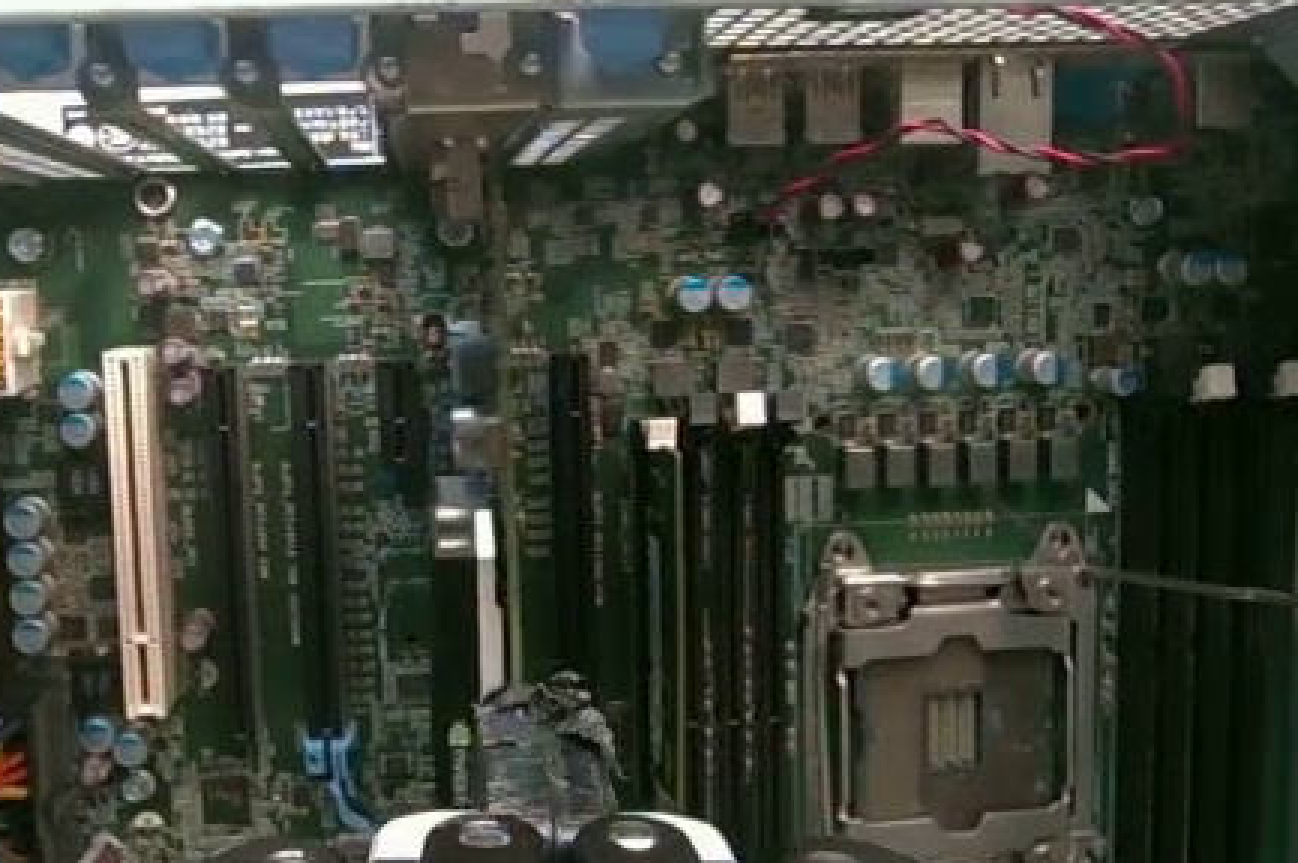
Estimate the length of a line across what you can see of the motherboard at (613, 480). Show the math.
Actual size: about 27.4 cm
Edge pixels: (4, 470), (1128, 490)
Size in pixels = sqrt((1128 - 4)^2 + (490 - 470)^2) = 1124 px
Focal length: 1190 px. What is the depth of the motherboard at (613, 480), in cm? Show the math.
Distance = focal length * actual size / size in pixels = 1190 * 27.4 / 1124 = 29.0 cm
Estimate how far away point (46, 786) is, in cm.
26.4
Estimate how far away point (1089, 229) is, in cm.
28.7
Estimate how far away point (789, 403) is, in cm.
26.9
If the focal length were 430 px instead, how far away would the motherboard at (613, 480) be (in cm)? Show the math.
Distance = focal length * actual size / size in pixels = 430 * 27.4 / 1124 = 10.5 cm
